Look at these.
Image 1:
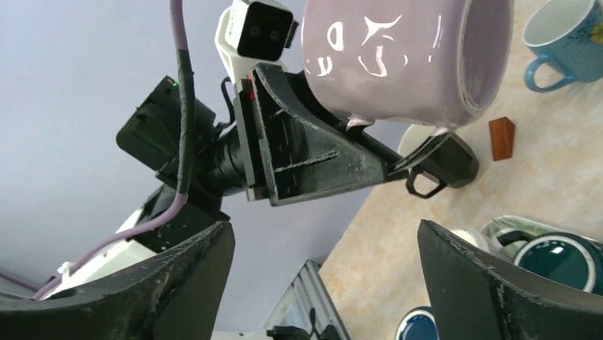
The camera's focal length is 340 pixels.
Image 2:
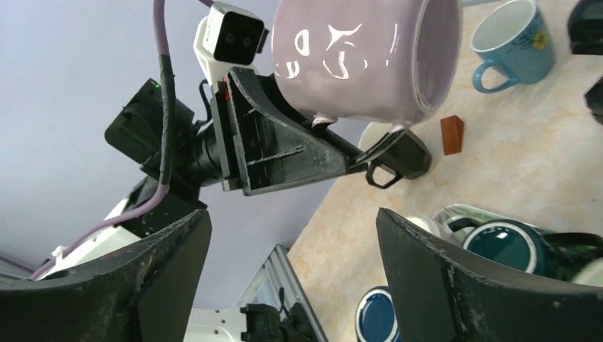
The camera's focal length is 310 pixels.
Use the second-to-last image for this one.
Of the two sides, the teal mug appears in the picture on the right.
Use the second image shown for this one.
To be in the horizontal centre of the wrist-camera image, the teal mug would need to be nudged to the left.
